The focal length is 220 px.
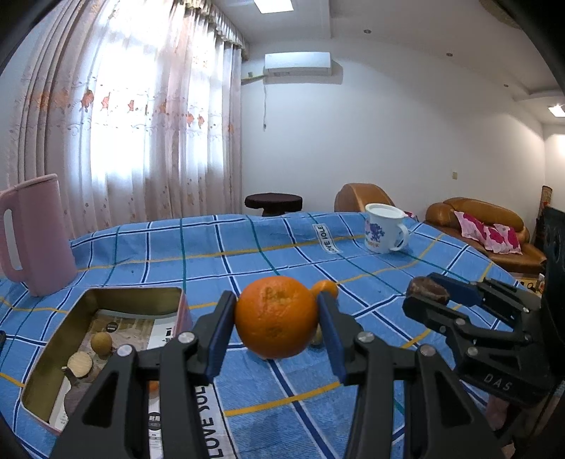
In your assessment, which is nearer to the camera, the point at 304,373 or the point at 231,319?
the point at 231,319

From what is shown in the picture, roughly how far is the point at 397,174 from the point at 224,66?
2.363 metres

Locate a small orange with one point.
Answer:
(326, 288)

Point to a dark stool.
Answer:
(273, 203)

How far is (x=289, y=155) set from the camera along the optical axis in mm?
2443

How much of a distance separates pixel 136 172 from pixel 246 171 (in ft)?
5.403

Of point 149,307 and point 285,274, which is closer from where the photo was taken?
point 149,307

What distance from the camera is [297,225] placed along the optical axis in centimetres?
48.8

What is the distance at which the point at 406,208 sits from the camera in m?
2.335

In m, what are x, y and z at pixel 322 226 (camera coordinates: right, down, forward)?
(0.110, -0.036, 0.502)

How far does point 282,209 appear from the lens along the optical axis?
2.153 metres

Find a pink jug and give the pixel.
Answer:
(35, 236)

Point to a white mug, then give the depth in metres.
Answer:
(382,227), 0.433 metres

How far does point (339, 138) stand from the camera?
2.258 meters

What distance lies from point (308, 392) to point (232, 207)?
2.409 meters

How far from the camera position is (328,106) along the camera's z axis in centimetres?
214.9

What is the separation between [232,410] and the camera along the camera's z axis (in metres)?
0.135

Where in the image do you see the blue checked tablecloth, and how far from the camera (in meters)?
[247, 247], 0.441 meters

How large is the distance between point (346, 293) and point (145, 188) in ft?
4.567

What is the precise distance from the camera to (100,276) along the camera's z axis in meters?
0.308

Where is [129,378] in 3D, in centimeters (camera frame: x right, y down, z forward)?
(-4.9, 4.6, 4.9)

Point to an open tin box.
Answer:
(46, 357)

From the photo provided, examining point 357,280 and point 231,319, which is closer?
point 231,319
